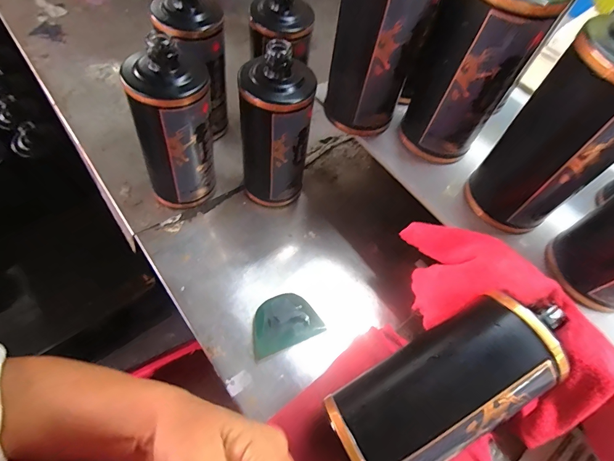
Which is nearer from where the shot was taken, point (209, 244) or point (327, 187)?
point (209, 244)

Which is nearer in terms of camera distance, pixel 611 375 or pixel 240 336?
pixel 611 375

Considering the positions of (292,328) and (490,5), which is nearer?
(490,5)

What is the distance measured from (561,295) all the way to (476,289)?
6.5cm

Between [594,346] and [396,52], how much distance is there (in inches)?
11.20

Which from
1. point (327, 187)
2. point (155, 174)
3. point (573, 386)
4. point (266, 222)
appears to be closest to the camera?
point (573, 386)

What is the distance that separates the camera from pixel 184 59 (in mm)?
399

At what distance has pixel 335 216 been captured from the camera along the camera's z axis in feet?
1.604

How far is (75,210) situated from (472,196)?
0.841 m

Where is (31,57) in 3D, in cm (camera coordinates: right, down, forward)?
(-42.9, -27.0, 55.1)

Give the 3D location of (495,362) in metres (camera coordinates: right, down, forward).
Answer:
(0.136, 0.094, 0.254)

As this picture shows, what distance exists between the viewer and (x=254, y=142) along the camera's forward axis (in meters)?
0.392

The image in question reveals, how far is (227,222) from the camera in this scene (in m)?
0.456

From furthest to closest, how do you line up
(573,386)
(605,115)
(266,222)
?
(266,222) > (573,386) > (605,115)

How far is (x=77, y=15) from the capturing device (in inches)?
24.61

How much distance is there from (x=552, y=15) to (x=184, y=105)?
1.015 ft

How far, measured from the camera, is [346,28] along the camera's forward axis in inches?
12.92

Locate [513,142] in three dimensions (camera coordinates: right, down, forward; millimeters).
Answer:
(180, -77, 309)

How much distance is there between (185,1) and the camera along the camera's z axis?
38.4cm

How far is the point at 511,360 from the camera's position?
25.0cm

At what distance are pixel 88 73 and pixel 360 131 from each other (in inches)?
17.65

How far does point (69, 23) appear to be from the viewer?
61.8 cm

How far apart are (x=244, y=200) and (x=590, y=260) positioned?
374 millimetres
